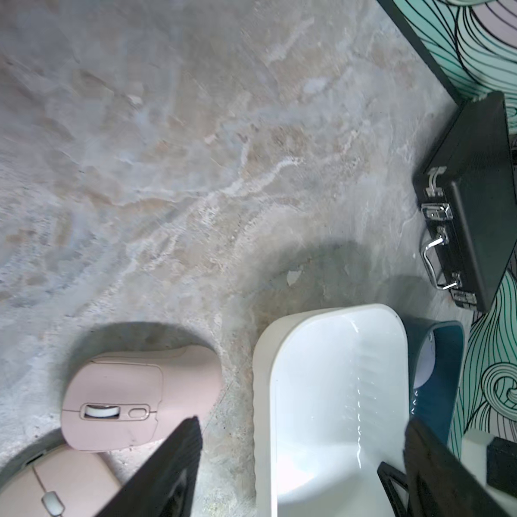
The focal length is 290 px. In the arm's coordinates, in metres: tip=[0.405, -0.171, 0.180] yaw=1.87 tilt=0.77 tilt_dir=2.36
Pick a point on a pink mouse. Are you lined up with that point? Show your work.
Pink mouse: pixel (132, 393)
Where the gripper would land if lowered straight down: (160, 311)
Offset right in the picture ~ -0.027 m
Offset up in the picture ~ -0.040 m
Picture right, in the arm's axes = (cos(yaw), sin(yaw)) = (cos(1.87), sin(1.87)) = (-0.295, 0.956)
Picture up, in the arm's axes = (-sin(yaw), cos(yaw)) = (-0.956, -0.295)
Move = offset right * picture right + offset up * picture up = -0.027 * (-0.295, 0.956) + (-0.040) * (-0.956, -0.295) = (0.046, -0.014) m
Goal = tip + move = (0.405, -0.171) + (0.046, -0.014) = (0.451, -0.185) m
Distance to move = sqrt(0.046**2 + (-0.014)**2) = 0.048 m
Lined up (within 0.02 m)? 0.048 >= 0.02, so no
